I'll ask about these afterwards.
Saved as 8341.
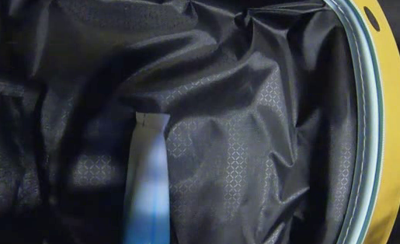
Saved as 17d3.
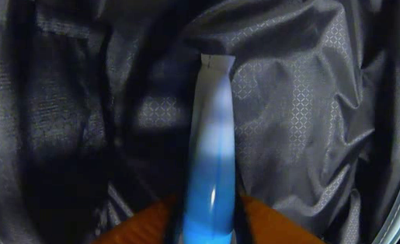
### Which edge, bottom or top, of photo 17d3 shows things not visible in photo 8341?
bottom

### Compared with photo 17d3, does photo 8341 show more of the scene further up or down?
up

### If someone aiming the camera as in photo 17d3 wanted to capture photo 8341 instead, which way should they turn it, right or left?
right

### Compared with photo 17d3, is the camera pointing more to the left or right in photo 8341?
right

